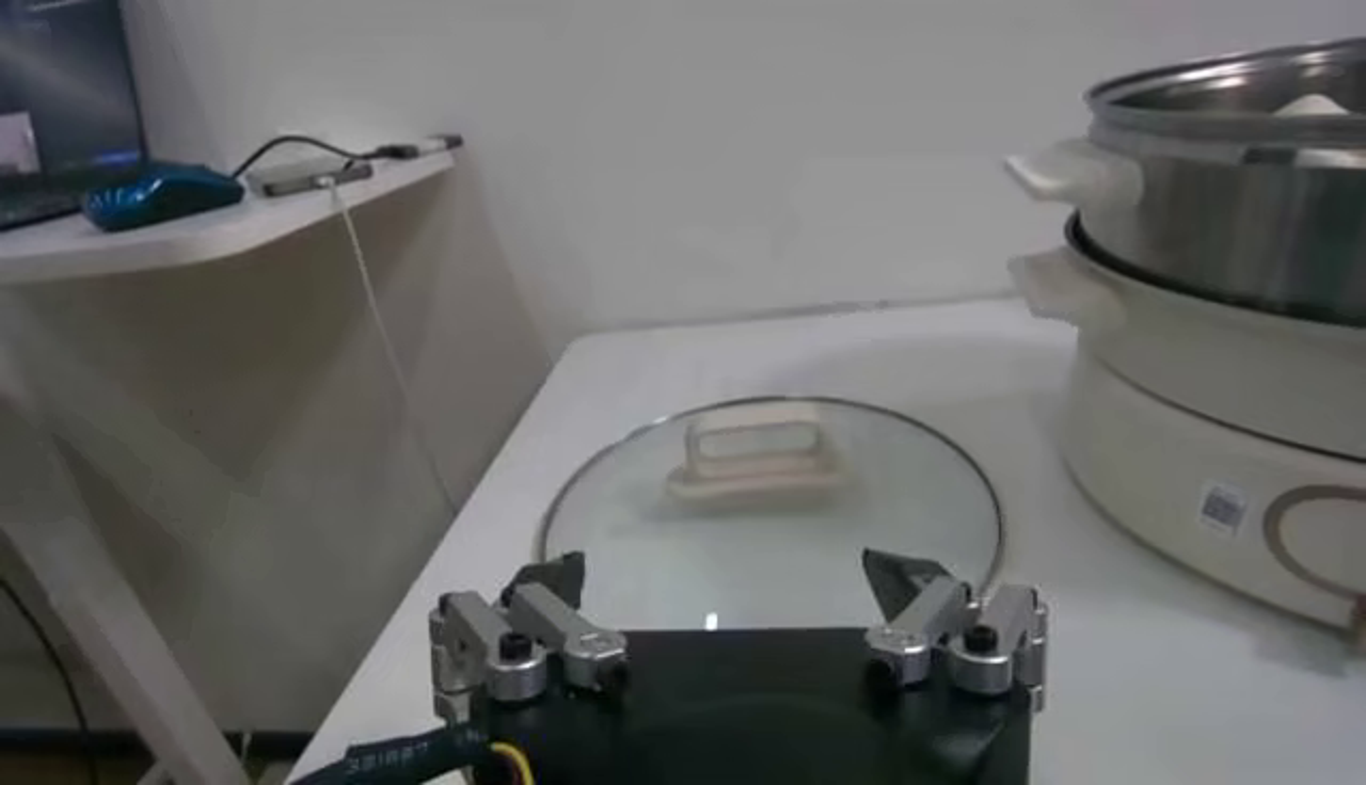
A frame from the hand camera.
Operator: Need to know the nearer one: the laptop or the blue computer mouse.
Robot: The blue computer mouse is nearer.
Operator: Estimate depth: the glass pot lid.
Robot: Depth: 17.4 inches.
